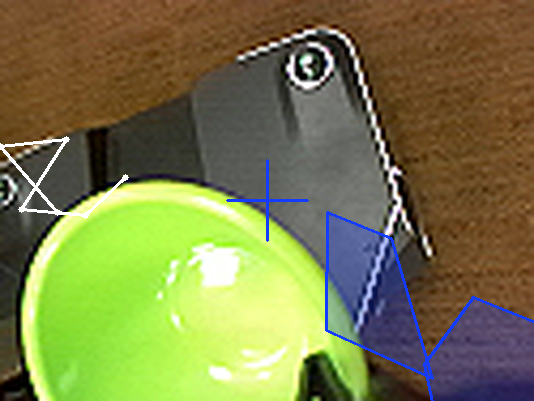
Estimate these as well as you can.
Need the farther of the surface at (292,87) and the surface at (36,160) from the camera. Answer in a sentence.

The farther one is the surface at (36,160).

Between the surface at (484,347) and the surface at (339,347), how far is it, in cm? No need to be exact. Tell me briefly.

Close to 62 cm.

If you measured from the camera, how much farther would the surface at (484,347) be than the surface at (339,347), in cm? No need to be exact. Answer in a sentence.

It's 49 cm deeper.

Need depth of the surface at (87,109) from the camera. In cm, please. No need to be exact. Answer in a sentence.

It's 95 cm away.

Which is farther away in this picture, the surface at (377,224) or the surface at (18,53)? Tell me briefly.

The surface at (18,53), by depth.

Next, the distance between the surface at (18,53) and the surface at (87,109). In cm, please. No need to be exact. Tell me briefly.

roughly 28 cm

